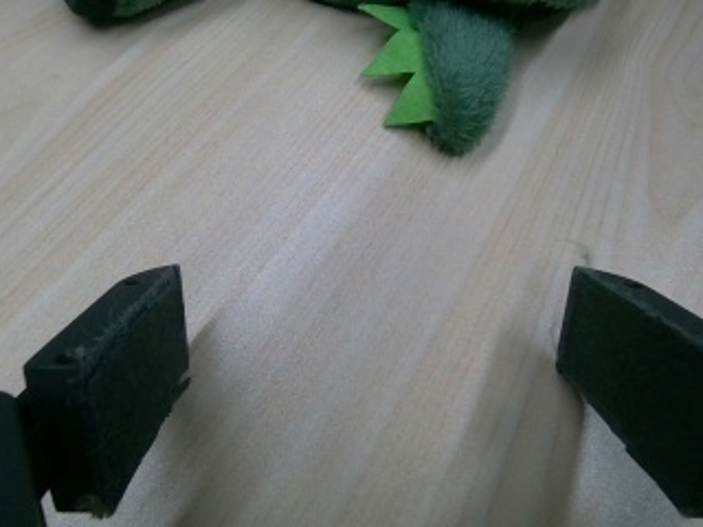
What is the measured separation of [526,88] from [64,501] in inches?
5.87

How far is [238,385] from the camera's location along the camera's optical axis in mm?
101

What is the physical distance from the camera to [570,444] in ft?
0.322

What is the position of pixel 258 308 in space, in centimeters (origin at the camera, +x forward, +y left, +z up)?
(10.9, 2.2, -1.0)

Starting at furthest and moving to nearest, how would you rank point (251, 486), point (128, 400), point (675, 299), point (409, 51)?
1. point (409, 51)
2. point (675, 299)
3. point (251, 486)
4. point (128, 400)

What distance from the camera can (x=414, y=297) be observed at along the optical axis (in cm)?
11.2

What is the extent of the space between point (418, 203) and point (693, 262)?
6.8 centimetres

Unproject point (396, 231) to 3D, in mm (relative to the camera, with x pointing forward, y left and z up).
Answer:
(120, -11, 8)

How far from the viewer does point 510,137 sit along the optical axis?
0.446 ft

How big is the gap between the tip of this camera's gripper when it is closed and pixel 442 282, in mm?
17

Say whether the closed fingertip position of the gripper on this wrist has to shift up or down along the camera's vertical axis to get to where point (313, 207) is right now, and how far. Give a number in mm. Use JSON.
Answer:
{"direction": "up", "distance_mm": 22}

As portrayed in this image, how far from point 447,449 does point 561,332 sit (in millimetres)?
34

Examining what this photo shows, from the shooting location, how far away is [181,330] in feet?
0.276

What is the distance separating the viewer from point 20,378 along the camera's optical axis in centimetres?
9.9

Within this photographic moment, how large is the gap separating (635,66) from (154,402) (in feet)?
0.541

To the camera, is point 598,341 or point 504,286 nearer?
point 598,341

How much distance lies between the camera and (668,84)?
0.148m

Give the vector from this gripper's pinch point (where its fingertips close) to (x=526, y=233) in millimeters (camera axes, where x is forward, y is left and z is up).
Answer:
(7, -39, 15)

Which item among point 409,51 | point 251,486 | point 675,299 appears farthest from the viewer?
point 409,51

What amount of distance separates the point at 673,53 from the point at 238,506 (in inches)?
7.07

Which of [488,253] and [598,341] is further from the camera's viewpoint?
[488,253]

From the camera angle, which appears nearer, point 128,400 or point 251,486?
point 128,400

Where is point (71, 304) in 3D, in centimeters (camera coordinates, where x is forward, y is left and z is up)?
(10.8, 6.5, -0.9)

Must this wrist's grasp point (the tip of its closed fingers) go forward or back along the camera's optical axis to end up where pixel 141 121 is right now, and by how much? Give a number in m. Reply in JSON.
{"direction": "forward", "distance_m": 0.020}

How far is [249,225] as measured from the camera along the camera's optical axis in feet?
0.392

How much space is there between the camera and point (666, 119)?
0.141 m

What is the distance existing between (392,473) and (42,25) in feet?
0.567
